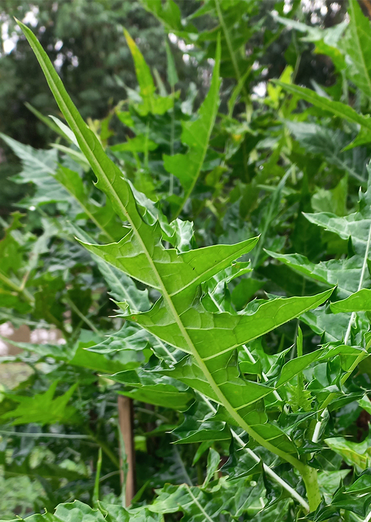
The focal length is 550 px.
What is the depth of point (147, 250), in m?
0.36
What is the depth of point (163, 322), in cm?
37.7
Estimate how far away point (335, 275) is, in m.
0.46
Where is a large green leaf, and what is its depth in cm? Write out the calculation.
Position in the image: (182, 280)
Endpoints: (19, 22), (304, 468)
Span in pixels = sqrt((304 - 19)^2 + (468 - 22)^2) = 529 px
Physical span ≈ 35.2 cm
Distance = focal length * physical span / span in pixels = 550 * 35.2 / 529 = 36.6 cm
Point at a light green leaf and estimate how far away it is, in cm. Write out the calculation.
Position in the image: (196, 138)
Endpoints: (177, 214), (219, 42)
Span in pixels = sqrt((219 - 177)^2 + (214 - 42)^2) = 177 px
Physical span ≈ 20.6 cm
Distance = focal length * physical span / span in pixels = 550 * 20.6 / 177 = 64.0 cm
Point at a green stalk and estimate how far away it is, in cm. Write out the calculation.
Position in the image: (312, 486)
Endpoints: (308, 466), (315, 509)
Span in pixels = sqrt((315 - 308)^2 + (509 - 466)^2) = 44 px
Physical span ≈ 3.4 cm
Distance = focal length * physical span / span in pixels = 550 * 3.4 / 44 = 42.5 cm
